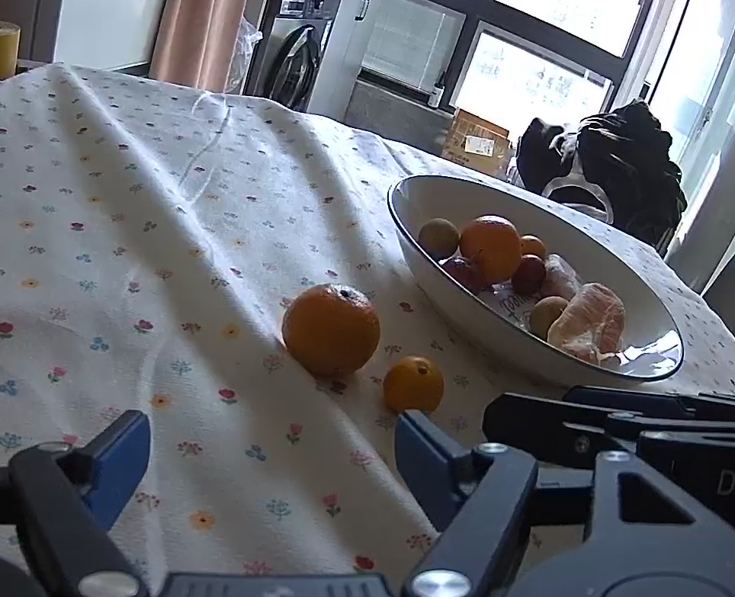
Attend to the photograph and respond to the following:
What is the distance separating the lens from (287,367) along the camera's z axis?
0.717 ft

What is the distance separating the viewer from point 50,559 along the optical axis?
59mm

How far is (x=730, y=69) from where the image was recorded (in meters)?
1.325

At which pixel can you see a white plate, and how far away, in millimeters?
[656, 312], 349 millimeters

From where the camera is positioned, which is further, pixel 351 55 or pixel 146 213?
pixel 351 55

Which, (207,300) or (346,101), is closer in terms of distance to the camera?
(207,300)

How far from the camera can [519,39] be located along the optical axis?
256.8 cm

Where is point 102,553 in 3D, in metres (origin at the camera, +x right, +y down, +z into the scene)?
(-0.033, 0.033, 0.062)

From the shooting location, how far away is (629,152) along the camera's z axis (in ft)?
3.947

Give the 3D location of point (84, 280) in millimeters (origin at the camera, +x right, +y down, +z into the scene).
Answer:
(-120, -8, 220)

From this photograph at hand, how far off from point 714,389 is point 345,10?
218.2 cm

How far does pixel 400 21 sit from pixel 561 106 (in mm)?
939

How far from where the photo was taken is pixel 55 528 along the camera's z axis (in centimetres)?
6.5

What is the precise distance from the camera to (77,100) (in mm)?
365

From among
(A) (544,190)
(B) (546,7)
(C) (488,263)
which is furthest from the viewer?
(B) (546,7)

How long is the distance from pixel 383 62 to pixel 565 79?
0.960 meters

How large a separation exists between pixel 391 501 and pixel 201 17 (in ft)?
3.927

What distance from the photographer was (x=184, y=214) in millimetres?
275
